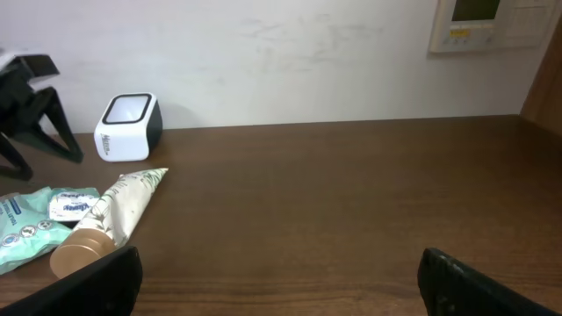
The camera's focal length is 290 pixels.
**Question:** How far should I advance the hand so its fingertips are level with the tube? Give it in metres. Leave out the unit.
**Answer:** 0.225

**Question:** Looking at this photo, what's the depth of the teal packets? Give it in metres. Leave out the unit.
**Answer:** 0.298

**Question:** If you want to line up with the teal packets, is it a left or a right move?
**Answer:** left

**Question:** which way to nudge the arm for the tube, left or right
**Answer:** left

